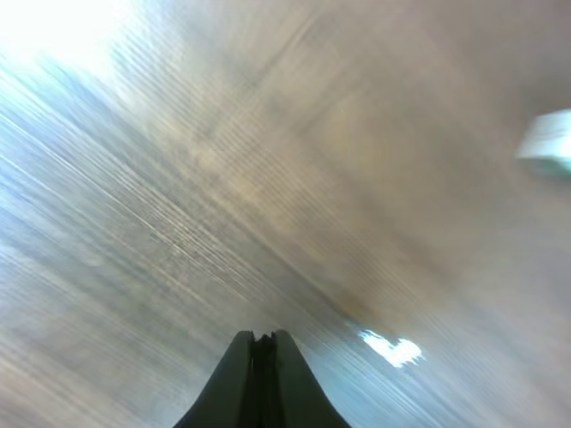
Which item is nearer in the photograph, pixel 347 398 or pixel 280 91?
pixel 280 91

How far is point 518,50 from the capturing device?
0.227 metres

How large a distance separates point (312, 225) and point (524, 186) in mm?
138

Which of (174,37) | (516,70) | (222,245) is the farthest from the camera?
(516,70)

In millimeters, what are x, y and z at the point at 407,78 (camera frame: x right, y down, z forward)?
(65, -73, 213)

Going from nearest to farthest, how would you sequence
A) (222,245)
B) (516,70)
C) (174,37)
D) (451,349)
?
(174,37)
(222,245)
(516,70)
(451,349)

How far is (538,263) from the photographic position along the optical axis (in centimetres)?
25.9

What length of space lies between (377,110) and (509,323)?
16.9 cm

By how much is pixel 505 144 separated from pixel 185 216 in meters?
0.191

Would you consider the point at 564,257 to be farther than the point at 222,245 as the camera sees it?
Yes

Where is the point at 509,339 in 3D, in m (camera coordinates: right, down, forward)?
(0.149, 0.084, 0.266)

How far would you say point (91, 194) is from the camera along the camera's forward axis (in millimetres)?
184

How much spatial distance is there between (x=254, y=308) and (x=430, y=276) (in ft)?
0.356

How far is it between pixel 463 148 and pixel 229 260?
149 millimetres

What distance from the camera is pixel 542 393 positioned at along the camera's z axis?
283 millimetres

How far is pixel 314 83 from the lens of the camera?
20.1cm

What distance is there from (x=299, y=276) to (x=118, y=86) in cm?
13.4

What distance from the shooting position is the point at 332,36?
7.83 inches

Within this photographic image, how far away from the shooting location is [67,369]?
0.197 metres

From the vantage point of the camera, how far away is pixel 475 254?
0.806 feet

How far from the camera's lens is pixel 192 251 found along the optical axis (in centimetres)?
20.1

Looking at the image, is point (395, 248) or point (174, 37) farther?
point (395, 248)

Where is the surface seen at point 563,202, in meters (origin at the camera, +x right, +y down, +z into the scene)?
(0.176, -0.008, 0.254)
